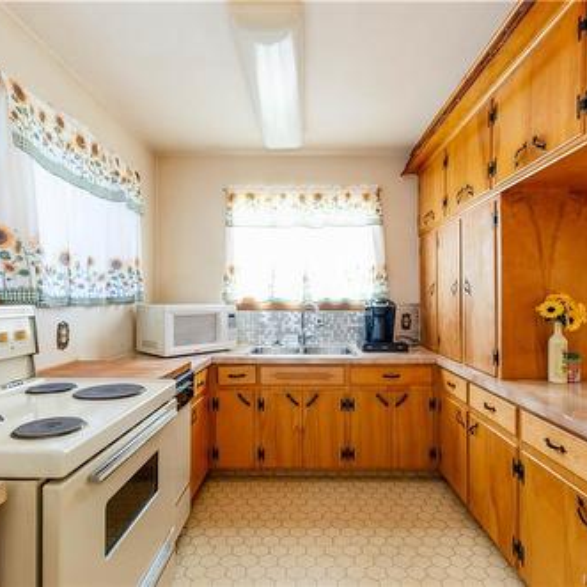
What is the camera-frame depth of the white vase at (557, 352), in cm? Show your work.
Edges: (557, 321), (557, 383)
Actual span across the view: about 27.7 cm
Apparent span = 383 - 321 = 62 px
Focal length: about 400 px
Distance = focal length * actual span / apparent span = 400 * 27.7 / 62 = 178.7 cm
